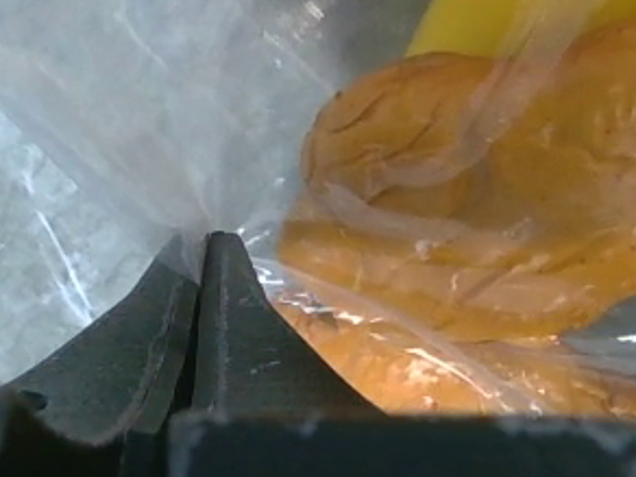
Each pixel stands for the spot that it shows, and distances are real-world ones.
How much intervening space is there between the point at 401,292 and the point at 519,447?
0.413 ft

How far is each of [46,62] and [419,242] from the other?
100 millimetres

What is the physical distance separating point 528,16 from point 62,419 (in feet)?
0.341

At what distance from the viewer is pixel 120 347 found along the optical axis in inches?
3.61

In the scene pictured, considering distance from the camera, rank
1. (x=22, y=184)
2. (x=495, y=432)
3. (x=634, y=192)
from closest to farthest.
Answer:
(x=495, y=432), (x=634, y=192), (x=22, y=184)

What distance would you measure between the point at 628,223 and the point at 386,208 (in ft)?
0.133

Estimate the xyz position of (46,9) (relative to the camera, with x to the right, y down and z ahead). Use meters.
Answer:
(-0.062, -0.052, 0.186)

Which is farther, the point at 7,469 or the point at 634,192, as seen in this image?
the point at 634,192

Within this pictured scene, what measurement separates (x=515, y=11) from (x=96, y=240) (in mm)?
136

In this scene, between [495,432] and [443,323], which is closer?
[495,432]

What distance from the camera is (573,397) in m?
0.172

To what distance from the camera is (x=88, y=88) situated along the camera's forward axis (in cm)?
19.8

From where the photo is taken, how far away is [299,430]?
3.4 cm

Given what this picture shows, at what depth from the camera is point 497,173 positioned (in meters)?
0.148

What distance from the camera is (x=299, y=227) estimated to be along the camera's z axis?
6.42 inches

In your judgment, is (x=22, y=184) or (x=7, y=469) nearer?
(x=7, y=469)

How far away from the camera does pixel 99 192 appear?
22.0cm

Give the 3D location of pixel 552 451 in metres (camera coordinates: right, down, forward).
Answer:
(0.009, 0.008, 0.034)

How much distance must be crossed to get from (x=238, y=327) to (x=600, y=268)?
8.0 centimetres

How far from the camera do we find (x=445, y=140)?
0.148 m

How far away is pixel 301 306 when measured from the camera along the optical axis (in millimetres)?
161

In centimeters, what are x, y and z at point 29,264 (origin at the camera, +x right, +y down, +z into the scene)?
(-8.3, 0.7, 24.0)

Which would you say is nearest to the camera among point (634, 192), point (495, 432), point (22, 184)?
point (495, 432)
